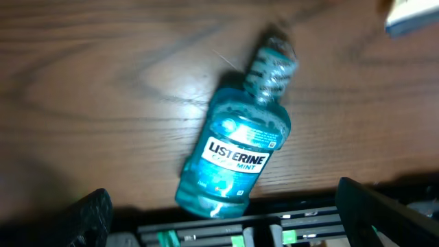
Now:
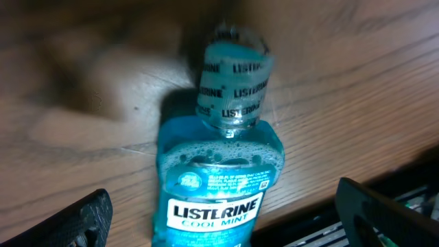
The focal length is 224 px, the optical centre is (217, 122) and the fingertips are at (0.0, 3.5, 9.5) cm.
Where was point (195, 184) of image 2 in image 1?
[230, 127]
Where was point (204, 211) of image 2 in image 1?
[229, 151]
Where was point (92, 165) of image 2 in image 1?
[165, 106]
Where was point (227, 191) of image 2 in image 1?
[248, 139]
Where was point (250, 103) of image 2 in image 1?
[277, 86]
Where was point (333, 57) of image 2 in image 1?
[340, 78]
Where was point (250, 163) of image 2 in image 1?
[267, 124]
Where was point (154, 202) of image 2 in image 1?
[193, 146]
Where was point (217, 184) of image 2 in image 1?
[244, 132]
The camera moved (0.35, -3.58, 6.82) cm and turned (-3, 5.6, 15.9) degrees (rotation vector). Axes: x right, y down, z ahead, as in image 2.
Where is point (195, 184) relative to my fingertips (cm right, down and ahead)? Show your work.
Same point in image 1: (230, 127)
Lens distortion: small
Corrected for the turn = (230, 127) rotated by (3, -5.6, -15.9) degrees = (208, 115)
Shift in y = 115 - 184 = -69 px
Pixels from centre = 115 - 122 = -7 px
Depth = (focal length * move down - pixels from centre * move ahead) / shift = (224 * (-3.58) - (-7) * 6.82) / (-69) = (-801.92 - (-47.74)) / (-69) = -754.18 / (-69) = 10.9 cm
Right of the camera = (x - centre x) * depth / focal length = (195 - 217) * 10.9 / 224 = -1.1 cm
Down from the camera = (y - centre y) * depth / focal length = (184 - 122) * 10.9 / 224 = 3.0 cm
From the fingertips = (right, down, depth) - fingertips = (-1.1, 3.0, 10.9) - (0.0, 3.5, 9.5) = (-1.1, -0.5, 1.4) cm
Would the fingertips close on that exact spot? maybe
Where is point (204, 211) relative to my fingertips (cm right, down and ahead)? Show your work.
Same point in image 1: (229, 151)
Lens distortion: small
Corrected for the turn = (229, 151) rotated by (3, -5.6, -15.9) degrees = (213, 138)
Shift in y = 138 - 211 = -73 px
Pixels from centre = 138 - 122 = 16 px
Depth = (focal length * move down - pixels from centre * move ahead) / shift = (224 * (-3.58) - 16 * 6.82) / (-73) = (-801.92 - 109.12) / (-73) = -911.04 / (-73) = 12.5 cm
Right of the camera = (x - centre x) * depth / focal length = (204 - 217) * 12.5 / 224 = -0.7 cm
Down from the camera = (y - centre y) * depth / focal length = (211 - 122) * 12.5 / 224 = 5.0 cm
From the fingertips = (right, down, depth) - fingertips = (-0.7, 5.0, 12.5) - (0.0, 3.5, 9.5) = (-0.7, 1.5, 3.0) cm
Would the fingertips close on that exact spot? no
